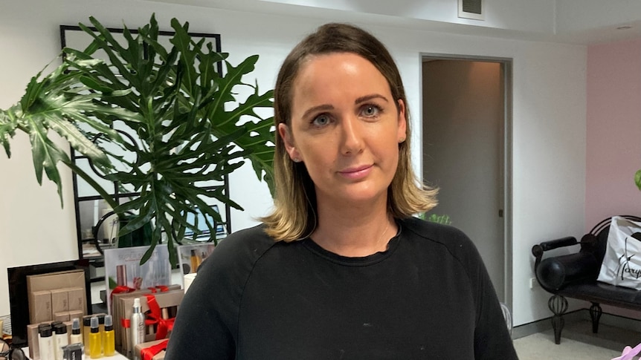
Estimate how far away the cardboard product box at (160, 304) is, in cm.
220.7
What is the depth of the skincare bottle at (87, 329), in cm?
218.6
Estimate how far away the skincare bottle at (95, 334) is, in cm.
213.3
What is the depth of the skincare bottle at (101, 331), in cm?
216.2
